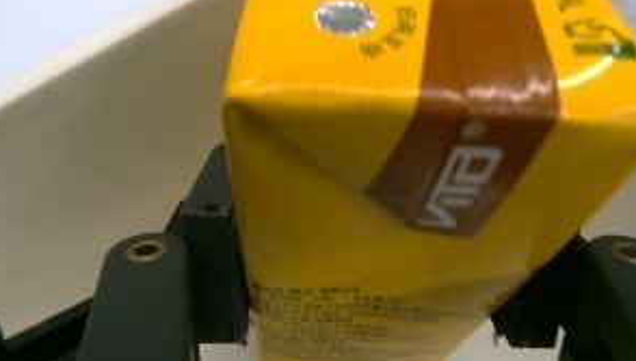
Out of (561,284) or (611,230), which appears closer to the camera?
(561,284)

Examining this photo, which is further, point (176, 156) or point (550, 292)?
point (176, 156)

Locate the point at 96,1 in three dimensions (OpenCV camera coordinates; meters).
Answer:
(-0.096, -0.077, 0.197)

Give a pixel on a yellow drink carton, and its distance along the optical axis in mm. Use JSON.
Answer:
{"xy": [414, 124], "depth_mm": 44}

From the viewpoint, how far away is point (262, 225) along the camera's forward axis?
0.192 ft

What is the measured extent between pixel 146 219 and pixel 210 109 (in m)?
0.035

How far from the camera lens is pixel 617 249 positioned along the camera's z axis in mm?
73

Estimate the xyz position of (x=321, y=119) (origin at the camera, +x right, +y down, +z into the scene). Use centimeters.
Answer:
(0.0, -0.6, 4.4)

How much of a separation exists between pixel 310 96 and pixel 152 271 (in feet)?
0.133

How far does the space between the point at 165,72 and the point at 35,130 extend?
2.7cm

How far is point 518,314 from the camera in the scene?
8.2 cm

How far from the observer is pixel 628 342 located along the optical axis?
0.192 ft

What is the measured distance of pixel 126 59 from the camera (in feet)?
0.281

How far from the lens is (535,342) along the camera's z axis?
8.4cm

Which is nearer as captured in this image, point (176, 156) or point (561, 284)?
point (561, 284)

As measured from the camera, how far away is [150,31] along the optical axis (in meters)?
0.086

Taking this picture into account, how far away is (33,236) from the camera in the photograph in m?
0.098

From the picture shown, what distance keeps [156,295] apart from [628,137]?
0.058 m
